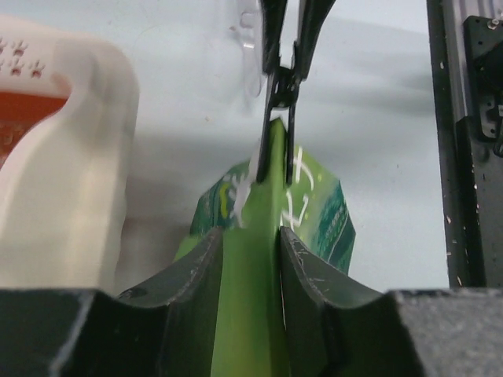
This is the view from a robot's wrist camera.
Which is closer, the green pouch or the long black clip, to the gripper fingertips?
the green pouch
